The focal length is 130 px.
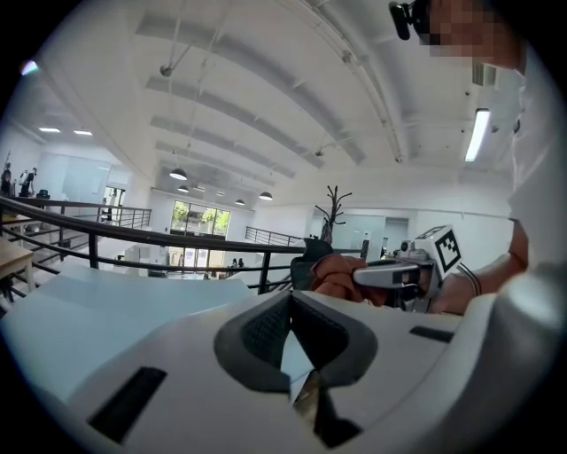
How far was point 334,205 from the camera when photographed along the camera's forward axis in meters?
1.38

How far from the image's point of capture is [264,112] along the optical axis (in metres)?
2.64

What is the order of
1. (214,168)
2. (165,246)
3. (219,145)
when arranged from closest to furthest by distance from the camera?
1. (165,246)
2. (219,145)
3. (214,168)

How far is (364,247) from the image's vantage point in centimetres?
323.0

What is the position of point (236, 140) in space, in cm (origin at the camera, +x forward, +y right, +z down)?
(387.0, -165.7, -283.9)

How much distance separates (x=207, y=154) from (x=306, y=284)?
594.7 centimetres

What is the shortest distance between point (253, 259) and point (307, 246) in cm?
655.6

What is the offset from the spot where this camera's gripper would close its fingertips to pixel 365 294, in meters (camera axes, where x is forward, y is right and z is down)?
(0.076, 0.123, 0.061)

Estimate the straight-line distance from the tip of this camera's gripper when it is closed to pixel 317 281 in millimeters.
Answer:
133

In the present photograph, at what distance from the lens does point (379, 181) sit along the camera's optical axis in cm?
328.7

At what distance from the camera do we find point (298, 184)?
5.66 meters

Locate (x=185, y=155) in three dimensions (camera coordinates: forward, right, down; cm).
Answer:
(420.3, -396.6, -277.2)

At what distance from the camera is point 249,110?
262.2cm

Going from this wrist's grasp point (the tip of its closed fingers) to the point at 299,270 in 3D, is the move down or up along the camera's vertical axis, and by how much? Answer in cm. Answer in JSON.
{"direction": "down", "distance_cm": 26.7}

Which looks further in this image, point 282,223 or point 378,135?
point 282,223

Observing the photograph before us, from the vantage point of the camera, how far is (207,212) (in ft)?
22.67

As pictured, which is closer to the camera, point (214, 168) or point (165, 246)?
point (165, 246)

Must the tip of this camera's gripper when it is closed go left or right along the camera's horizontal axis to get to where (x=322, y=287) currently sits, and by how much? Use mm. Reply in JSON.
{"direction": "right", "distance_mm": 52}

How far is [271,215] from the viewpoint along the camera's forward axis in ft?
22.07

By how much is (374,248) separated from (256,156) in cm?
565.0

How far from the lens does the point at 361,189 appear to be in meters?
3.70

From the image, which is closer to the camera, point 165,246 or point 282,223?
point 165,246

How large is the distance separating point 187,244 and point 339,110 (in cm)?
334.3

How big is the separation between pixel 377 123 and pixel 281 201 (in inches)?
190.75

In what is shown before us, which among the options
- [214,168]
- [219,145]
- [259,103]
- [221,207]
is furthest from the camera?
[221,207]

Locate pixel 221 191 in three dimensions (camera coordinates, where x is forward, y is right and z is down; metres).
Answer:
(6.728, -3.464, -1.871)

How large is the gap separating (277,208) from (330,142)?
12.813ft
